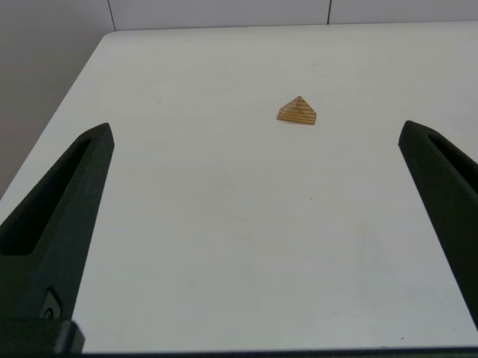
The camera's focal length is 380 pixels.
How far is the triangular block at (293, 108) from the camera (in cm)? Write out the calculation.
True size: about 4.1 cm
Opposite edges: (282, 107), (314, 111)
Apparent size = sqrt((314 - 282)^2 + (111 - 107)^2) = 32 px
Distance = focal length * true size / apparent size = 380 * 4.1 / 32 = 48.7 cm
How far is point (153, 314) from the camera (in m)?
0.298
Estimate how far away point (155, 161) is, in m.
0.433
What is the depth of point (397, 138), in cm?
45.1
